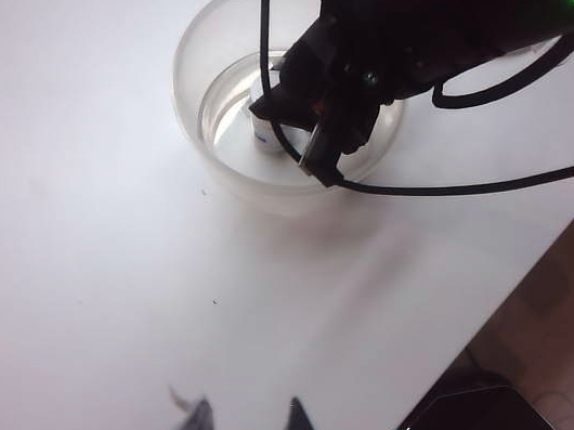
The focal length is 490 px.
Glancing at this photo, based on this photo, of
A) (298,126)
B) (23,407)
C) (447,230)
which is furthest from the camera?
(447,230)

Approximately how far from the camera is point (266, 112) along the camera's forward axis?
310 mm

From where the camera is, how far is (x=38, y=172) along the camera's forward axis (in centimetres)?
36.8

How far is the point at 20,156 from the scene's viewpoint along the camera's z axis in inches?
14.57

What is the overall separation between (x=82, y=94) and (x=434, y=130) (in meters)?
0.279

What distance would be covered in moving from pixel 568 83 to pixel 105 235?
399 mm

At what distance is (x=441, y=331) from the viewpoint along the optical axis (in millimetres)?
361

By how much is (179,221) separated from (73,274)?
0.267ft

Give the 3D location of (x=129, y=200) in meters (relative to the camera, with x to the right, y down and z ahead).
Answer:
(-0.117, -0.010, 0.368)

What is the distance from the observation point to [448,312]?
365 mm

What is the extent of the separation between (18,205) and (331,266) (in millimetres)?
231

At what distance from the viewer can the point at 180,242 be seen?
0.363m

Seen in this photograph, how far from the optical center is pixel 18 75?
1.265 ft

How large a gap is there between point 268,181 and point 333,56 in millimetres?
151

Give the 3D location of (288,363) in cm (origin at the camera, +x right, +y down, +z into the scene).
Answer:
(0.1, 10.5, 34.8)

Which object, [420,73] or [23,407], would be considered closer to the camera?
[420,73]

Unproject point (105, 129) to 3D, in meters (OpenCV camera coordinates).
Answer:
(-0.138, -0.065, 0.380)

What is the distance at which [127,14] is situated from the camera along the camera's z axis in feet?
1.330

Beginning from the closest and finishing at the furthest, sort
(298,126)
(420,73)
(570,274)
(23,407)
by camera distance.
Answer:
(420,73) < (298,126) < (23,407) < (570,274)

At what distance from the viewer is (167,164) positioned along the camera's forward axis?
37.7 centimetres

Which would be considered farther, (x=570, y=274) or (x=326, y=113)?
(x=570, y=274)

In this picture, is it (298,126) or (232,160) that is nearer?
(298,126)

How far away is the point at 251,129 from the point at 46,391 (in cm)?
23.5
